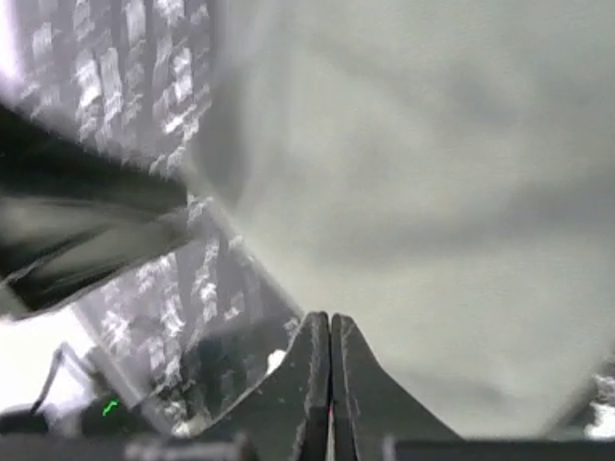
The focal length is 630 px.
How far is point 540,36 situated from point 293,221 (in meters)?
0.13

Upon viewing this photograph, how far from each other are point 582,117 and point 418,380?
11.1 centimetres

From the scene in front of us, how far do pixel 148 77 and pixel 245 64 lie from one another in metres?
0.15

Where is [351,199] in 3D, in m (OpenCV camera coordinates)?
(0.018, -0.012, 0.248)

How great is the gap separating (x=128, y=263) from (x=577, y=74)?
19.4cm

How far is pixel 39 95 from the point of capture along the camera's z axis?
690 millimetres

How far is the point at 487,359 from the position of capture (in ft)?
0.71

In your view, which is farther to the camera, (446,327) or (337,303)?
(337,303)

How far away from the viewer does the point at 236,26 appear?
323mm

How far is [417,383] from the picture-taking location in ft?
0.77

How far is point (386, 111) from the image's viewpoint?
23.7 centimetres

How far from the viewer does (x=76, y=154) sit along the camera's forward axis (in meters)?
0.29

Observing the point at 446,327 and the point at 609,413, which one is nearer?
the point at 609,413

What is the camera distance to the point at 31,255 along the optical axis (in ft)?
0.86

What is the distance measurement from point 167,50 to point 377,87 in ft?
0.70

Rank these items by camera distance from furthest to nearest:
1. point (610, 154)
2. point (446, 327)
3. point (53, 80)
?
point (53, 80), point (446, 327), point (610, 154)

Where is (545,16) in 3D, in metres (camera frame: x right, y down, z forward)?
(0.072, -0.065, 0.188)

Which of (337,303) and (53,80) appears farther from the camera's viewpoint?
(53,80)

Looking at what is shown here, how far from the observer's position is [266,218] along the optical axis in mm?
302

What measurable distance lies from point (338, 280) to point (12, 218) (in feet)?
0.43

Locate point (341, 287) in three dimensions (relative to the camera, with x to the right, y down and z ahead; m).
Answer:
(0.014, 0.023, 0.258)

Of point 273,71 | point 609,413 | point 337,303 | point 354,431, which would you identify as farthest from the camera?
point 273,71

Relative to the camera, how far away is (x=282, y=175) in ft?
0.94
